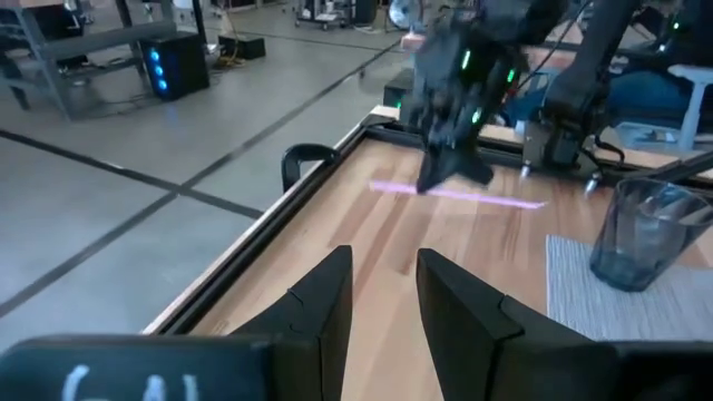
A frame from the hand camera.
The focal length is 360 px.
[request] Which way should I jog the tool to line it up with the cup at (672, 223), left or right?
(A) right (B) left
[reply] A
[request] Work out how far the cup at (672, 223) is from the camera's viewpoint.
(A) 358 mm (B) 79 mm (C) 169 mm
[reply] A
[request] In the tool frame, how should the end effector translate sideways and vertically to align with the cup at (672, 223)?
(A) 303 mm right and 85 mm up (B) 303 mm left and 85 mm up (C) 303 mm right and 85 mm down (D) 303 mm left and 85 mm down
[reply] C
